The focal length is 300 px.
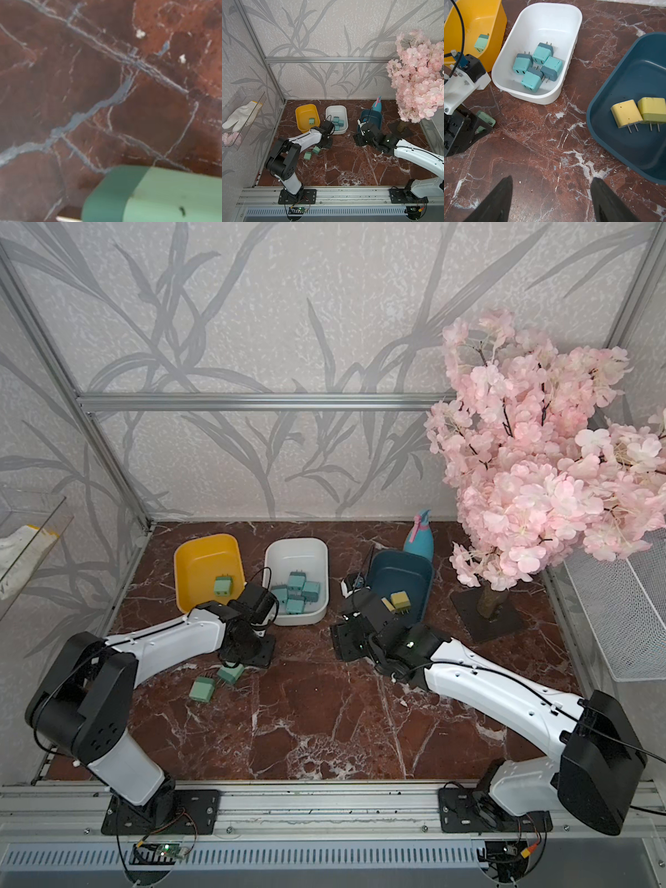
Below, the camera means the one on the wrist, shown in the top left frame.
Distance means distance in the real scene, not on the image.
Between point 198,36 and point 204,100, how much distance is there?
0.020 meters

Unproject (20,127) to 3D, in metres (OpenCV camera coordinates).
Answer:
(-0.030, 0.005, 0.114)

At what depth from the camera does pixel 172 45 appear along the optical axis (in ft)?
0.309

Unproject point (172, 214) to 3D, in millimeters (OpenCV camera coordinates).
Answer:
(16, 25, 78)

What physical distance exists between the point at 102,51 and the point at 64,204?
0.181 ft

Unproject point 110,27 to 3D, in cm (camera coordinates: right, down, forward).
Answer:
(0.0, -2.5, 9.7)

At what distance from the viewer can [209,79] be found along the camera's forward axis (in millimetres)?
94

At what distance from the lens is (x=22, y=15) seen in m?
0.102

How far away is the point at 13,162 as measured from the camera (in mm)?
118

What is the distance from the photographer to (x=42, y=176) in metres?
0.118

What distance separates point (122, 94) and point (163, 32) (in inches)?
0.93

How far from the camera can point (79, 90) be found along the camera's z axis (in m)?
0.105

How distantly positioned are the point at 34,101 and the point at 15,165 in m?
0.024

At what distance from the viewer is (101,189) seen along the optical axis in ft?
0.298

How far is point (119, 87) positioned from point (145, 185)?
0.031 meters

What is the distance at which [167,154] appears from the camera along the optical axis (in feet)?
0.344

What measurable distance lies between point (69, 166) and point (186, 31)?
0.198 ft

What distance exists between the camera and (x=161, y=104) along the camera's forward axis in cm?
10.0
